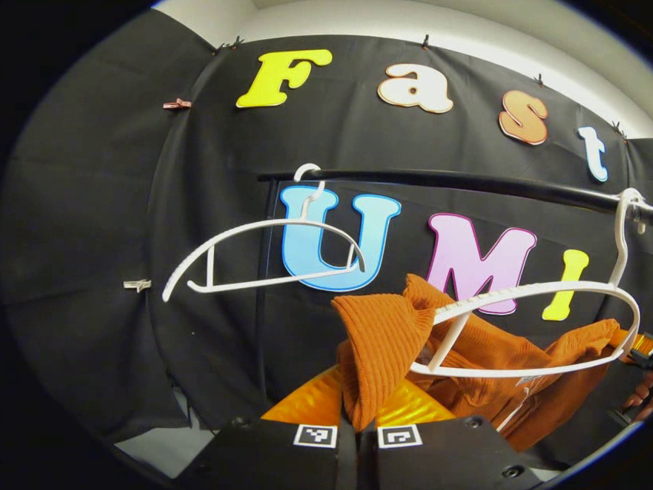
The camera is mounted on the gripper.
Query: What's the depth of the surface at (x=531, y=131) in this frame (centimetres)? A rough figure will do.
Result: Approximately 51 centimetres.
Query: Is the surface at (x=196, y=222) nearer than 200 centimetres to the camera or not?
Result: Yes.
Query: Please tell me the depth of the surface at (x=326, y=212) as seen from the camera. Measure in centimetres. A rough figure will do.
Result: Approximately 66 centimetres.
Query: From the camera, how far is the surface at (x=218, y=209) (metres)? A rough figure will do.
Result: Approximately 0.70 metres.
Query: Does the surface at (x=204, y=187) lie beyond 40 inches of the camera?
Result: No.
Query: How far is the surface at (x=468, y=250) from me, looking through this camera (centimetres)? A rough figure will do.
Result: Approximately 58 centimetres.
